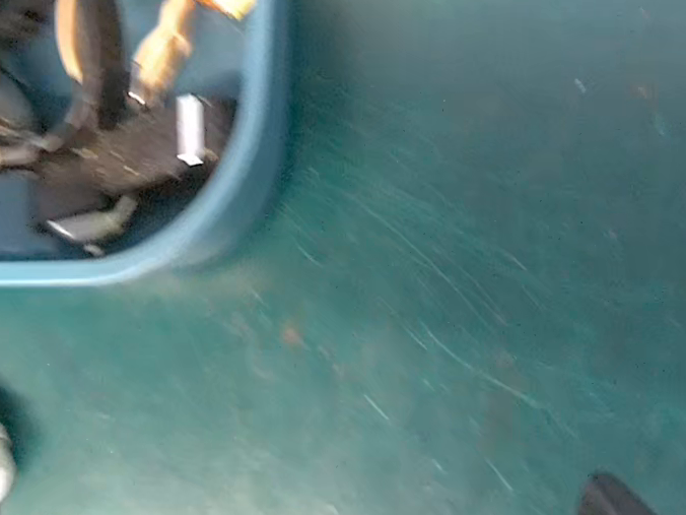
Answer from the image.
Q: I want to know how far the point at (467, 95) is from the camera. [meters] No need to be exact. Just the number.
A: 0.24
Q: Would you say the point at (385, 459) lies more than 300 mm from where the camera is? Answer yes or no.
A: no
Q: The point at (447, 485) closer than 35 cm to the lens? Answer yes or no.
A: yes
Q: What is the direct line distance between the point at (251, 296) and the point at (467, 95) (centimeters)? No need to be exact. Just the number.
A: 10
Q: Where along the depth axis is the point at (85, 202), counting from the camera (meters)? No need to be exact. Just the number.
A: 0.24
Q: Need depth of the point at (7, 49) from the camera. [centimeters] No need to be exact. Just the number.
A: 25
